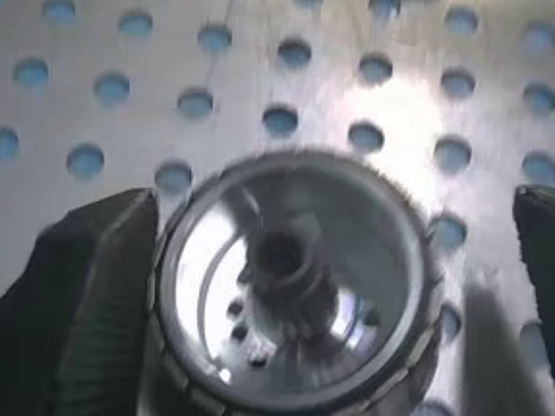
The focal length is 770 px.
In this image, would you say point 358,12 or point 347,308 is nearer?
point 347,308

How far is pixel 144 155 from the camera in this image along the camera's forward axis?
0.408 feet

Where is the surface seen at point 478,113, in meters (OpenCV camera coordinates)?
(0.035, -0.017, 0.132)

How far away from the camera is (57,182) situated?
121mm

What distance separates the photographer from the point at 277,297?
0.097 meters

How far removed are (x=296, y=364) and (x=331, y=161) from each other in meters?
0.028

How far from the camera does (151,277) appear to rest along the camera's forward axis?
10.2cm

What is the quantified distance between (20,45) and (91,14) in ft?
0.047

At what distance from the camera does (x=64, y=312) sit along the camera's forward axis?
0.242 feet

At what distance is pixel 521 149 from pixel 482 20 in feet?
0.095

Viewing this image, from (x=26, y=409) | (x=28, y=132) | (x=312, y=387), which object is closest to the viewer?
(x=26, y=409)

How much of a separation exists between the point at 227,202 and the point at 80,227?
21 millimetres

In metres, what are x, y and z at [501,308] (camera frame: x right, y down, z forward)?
(0.033, 0.015, 0.115)

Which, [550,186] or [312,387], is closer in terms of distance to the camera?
[312,387]

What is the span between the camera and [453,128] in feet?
0.429

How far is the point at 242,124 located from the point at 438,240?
3.7 centimetres

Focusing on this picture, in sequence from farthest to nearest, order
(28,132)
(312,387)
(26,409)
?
(28,132) > (312,387) > (26,409)

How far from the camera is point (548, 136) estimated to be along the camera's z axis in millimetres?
130

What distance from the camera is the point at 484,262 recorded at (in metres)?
0.119

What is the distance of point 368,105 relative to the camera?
0.132 metres

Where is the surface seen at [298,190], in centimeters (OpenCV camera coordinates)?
(0.3, -0.3, 10.6)

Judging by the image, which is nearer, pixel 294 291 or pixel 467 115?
pixel 294 291
